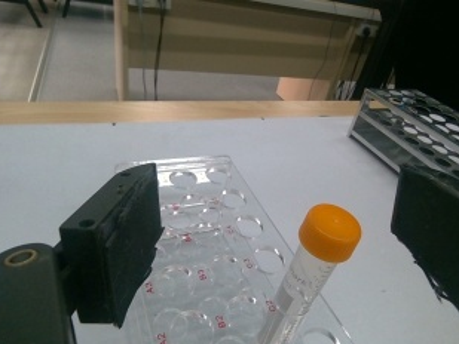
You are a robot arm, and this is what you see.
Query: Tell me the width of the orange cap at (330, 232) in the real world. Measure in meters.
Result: 0.020 m
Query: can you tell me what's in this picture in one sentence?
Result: a gripper with two black fingers is reaching over a white table towards a clear tube with an orange cap, with a clear plastic rack beneath it and another rack off to the right.
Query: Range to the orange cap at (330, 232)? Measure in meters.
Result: 0.114 m
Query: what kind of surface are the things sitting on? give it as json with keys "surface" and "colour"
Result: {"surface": "table", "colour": "white"}
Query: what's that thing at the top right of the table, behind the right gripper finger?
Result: a rack with rows of round holes
